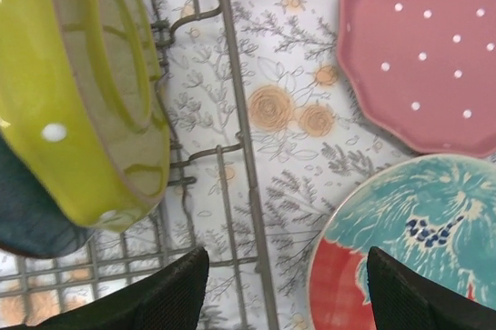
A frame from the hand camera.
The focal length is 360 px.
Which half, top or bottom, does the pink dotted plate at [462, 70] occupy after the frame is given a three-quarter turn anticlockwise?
Bottom
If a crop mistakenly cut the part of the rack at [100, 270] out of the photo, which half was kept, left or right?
Right
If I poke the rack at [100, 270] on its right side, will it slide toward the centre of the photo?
No
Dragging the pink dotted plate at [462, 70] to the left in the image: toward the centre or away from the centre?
Toward the centre
